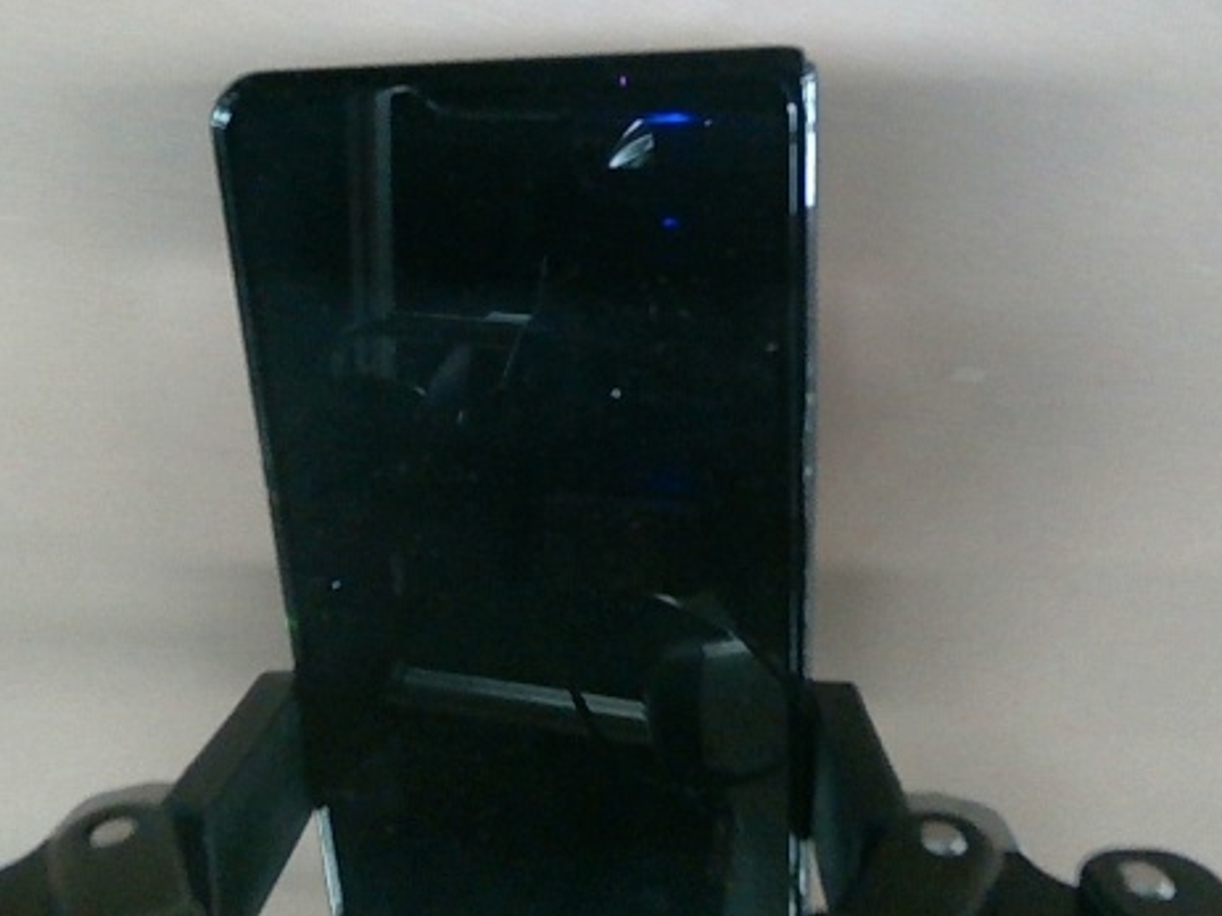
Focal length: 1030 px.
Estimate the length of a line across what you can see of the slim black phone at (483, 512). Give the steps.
Real size ≈ 7.1 cm
Endpoints: (273, 512), (808, 512)
Size in pixels = 808 − 273 = 535 px
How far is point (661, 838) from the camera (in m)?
0.144
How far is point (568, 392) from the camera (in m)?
0.126
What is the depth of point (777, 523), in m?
0.129
